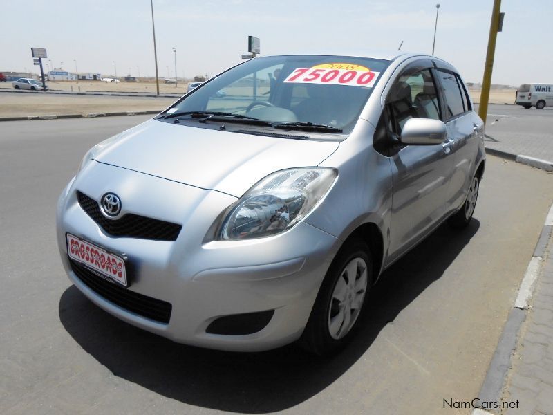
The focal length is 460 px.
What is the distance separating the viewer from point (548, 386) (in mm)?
2426

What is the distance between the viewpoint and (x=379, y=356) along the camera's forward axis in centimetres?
268

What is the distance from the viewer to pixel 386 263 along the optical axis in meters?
2.99

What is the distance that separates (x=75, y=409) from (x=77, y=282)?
72 centimetres

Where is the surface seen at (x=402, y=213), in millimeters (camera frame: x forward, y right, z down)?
(2986, 811, 38)

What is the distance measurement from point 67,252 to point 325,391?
1.58 metres

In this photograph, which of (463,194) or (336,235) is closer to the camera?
(336,235)

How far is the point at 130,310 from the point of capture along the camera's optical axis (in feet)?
7.64

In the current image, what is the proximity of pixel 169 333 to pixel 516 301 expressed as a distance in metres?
2.47

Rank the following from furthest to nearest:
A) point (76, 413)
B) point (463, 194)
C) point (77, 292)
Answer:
point (463, 194), point (77, 292), point (76, 413)

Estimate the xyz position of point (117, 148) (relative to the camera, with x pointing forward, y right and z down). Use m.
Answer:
(2.78, -0.95, -0.35)

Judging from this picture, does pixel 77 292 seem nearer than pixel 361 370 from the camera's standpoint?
No

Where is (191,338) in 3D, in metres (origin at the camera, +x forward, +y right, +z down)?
(2.18, -0.40, 0.62)

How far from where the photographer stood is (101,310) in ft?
9.65

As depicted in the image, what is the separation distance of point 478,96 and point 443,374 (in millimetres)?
55555

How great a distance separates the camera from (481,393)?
2.36 metres

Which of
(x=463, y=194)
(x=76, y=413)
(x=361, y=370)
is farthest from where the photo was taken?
(x=463, y=194)

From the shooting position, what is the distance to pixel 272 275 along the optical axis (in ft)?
6.79

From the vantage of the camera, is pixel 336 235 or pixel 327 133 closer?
pixel 336 235

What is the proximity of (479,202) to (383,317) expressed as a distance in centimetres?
377

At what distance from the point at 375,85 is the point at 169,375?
212 centimetres

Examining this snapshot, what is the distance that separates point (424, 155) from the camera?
3.23 metres

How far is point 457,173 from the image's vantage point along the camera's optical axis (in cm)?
402
